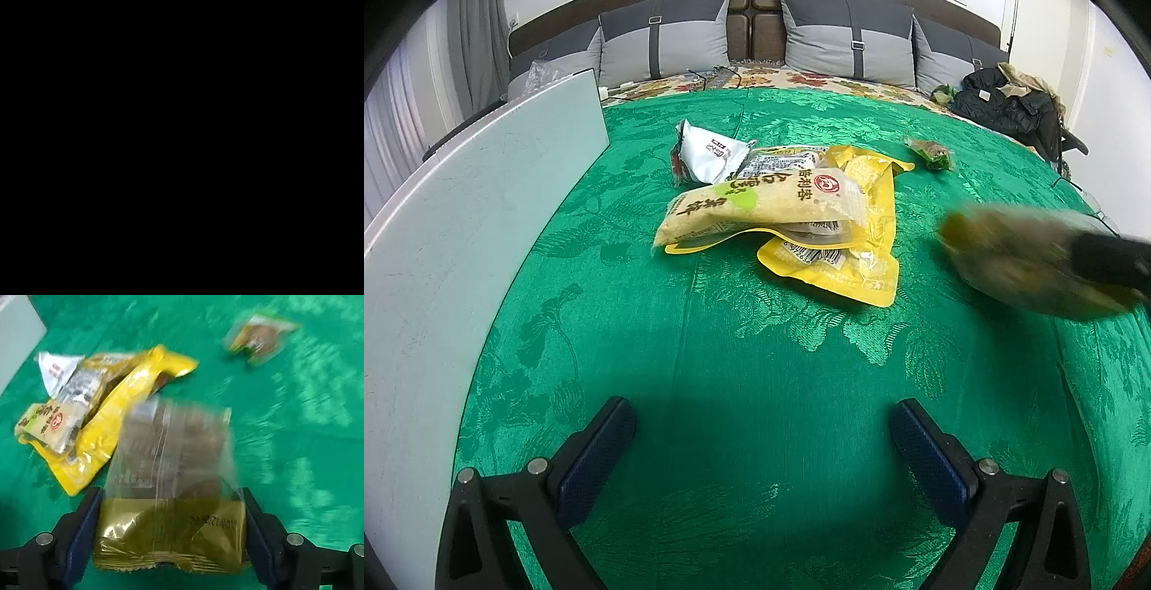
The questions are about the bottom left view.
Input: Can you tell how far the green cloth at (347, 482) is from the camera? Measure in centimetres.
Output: 15.7 cm
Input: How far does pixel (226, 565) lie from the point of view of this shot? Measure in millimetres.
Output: 93 mm
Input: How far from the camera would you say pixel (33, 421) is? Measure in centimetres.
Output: 19.0 cm
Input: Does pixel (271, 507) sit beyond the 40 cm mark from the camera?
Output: No
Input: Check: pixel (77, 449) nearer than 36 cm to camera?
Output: Yes
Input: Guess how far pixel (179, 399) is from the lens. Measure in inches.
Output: 8.8 in
